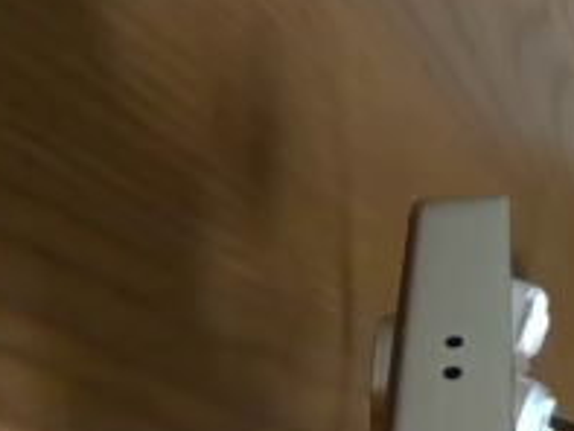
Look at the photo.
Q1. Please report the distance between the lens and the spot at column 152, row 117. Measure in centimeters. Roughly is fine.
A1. 30 centimetres

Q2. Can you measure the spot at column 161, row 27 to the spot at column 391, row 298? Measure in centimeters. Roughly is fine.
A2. 23 centimetres

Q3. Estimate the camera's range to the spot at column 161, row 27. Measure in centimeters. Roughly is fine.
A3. 29 centimetres

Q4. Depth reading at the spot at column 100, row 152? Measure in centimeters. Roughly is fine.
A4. 29 centimetres

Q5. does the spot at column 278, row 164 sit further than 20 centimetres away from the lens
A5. Yes

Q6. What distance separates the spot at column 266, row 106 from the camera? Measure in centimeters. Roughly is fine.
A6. 35 centimetres

